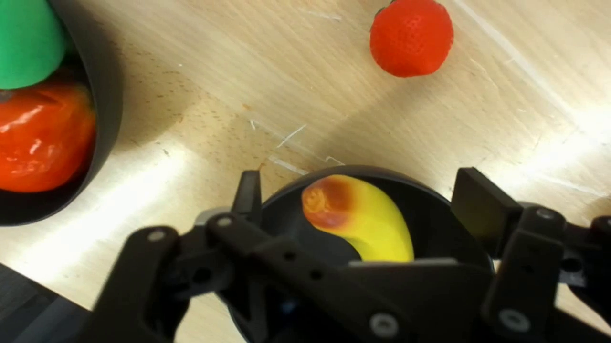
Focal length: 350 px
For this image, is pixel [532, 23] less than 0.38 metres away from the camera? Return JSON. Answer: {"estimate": true}
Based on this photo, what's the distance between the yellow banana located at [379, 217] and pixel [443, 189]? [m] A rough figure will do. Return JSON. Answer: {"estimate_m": 0.10}
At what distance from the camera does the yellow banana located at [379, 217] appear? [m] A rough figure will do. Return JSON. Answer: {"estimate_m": 0.18}
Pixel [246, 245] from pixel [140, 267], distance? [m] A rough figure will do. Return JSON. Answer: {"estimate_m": 0.03}
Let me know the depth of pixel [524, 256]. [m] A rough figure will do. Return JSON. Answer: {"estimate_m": 0.08}
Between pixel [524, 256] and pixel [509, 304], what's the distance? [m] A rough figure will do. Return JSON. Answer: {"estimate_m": 0.02}
